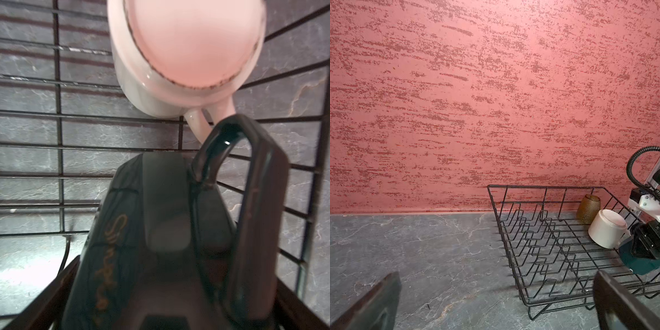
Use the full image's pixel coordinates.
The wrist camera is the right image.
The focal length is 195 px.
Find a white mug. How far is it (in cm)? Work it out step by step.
Pixel: (607, 229)
Edges: (595, 242), (621, 216)
Size in pixels = sqrt((621 - 595)^2 + (242 - 216)^2) = 37 px
Real size ≈ 10.9 cm
Depth = focal length * real size / size in pixels = 195 * 10.9 / 37 = 57.4 cm
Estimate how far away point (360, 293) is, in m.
0.39
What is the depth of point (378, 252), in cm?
47.3
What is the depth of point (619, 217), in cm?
59.7
